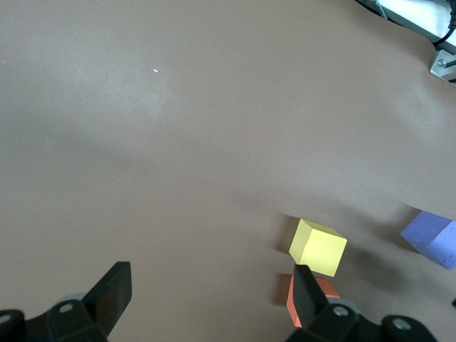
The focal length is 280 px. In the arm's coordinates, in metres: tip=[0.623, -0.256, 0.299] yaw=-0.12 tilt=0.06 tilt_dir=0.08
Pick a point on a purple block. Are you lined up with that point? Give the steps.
Purple block: pixel (431, 233)
Going straight down, the gripper lands at: (213, 197)
Offset right in the image ≈ 0.348 m
Offset up in the image ≈ -0.059 m
Image right, in the arm's axes = (cos(yaw), sin(yaw)) = (cos(-0.12), sin(-0.12)) = (0.993, -0.120)
Image up, in the arm's axes = (-sin(yaw), cos(yaw)) = (0.120, 0.993)
Move = offset right × image right + offset up × image up = 0.348 × (0.993, -0.120) + (-0.059) × (0.120, 0.993) = (0.338, -0.100) m
Target = tip + move = (0.623, -0.256) + (0.338, -0.100) = (0.961, -0.356) m
Length of the move = √(0.338² + (-0.100)²) = 0.352 m
Lined up (within 0.02 m)? 0.352 ≥ 0.02, so no
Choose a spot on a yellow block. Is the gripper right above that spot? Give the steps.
Yellow block: pixel (317, 247)
Going straight down, the gripper lands at: (213, 197)
Offset right in the image ≈ 0.157 m
Offset up in the image ≈ -0.072 m
Image right, in the arm's axes = (cos(yaw), sin(yaw)) = (cos(-0.12), sin(-0.12)) = (0.993, -0.120)
Image up, in the arm's axes = (-sin(yaw), cos(yaw)) = (0.120, 0.993)
Move = offset right × image right + offset up × image up = 0.157 × (0.993, -0.120) + (-0.072) × (0.120, 0.993) = (0.147, -0.090) m
Target = tip + move = (0.623, -0.256) + (0.147, -0.090) = (0.770, -0.346) m
Length of the move = √(0.147² + (-0.090)²) = 0.172 m
Lined up (within 0.02 m)? 0.172 ≥ 0.02, so no
